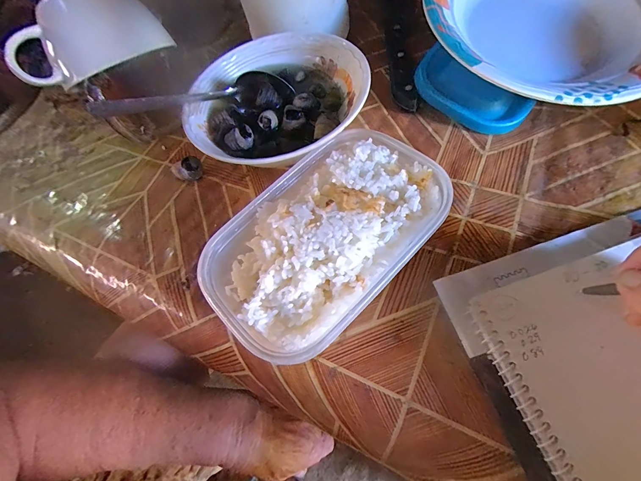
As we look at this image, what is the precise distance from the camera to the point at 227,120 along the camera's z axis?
279 mm

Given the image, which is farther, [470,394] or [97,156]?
[97,156]

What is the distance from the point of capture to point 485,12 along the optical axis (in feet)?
0.96

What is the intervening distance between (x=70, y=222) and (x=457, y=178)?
37.3 cm

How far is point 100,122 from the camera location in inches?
14.11

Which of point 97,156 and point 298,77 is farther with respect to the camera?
point 97,156

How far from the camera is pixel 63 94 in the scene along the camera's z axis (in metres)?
0.38

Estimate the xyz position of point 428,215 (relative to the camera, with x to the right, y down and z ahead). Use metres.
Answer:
(0.071, -0.016, 0.200)

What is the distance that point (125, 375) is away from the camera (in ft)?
0.86

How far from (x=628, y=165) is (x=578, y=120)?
0.187ft

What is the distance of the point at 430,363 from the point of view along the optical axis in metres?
0.20

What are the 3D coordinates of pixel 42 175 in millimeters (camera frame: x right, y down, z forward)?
(-323, -76, 351)

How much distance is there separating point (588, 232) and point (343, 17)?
1.032ft

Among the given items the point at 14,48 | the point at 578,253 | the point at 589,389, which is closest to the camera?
the point at 589,389

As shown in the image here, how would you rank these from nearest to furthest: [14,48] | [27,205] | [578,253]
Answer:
[578,253] → [14,48] → [27,205]

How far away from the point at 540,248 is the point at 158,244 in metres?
0.30

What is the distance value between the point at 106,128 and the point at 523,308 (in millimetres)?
449

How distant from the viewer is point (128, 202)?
0.990ft

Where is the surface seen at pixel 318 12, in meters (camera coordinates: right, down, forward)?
(-0.002, -0.222, 0.295)

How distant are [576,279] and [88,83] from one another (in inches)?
15.43

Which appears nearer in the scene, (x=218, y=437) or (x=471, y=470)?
(x=471, y=470)

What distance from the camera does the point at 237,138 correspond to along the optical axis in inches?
10.07

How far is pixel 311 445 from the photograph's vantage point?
288 millimetres
